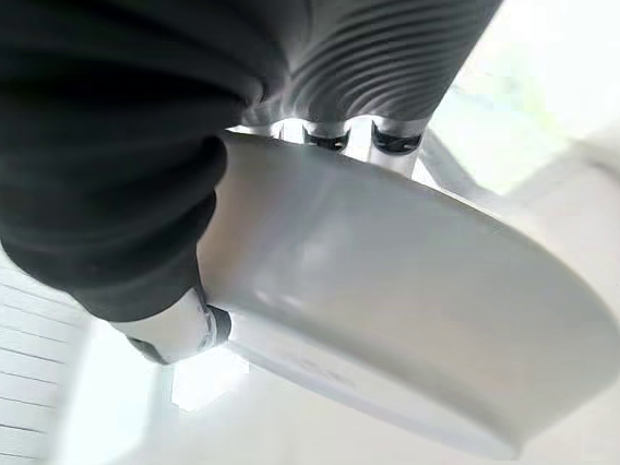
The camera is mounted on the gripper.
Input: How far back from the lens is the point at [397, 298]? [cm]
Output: About 10.2 cm from the camera.
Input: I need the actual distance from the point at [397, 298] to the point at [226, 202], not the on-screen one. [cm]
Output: Somewhere around 5.8 cm.
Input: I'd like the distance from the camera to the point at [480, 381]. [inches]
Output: Close to 4.2 in.
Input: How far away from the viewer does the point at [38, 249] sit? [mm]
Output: I'd say 53 mm.
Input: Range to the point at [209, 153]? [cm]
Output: Close to 6.6 cm.
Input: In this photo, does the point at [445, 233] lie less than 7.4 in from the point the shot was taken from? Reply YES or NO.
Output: YES
